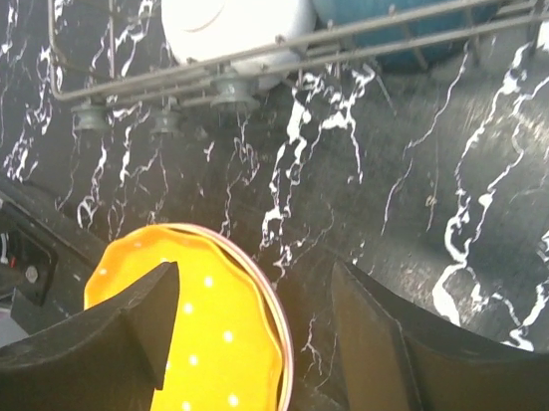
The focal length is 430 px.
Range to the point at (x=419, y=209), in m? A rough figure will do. Depth: 0.29 m.
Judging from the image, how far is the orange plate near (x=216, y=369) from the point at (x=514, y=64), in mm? Around 291 mm, point to point.
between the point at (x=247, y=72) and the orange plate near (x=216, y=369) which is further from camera Probably the orange plate near (x=216, y=369).
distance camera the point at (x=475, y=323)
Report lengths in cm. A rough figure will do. 27 cm or so.
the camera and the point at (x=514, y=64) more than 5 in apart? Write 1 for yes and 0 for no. 1
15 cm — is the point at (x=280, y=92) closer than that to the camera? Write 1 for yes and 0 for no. 0
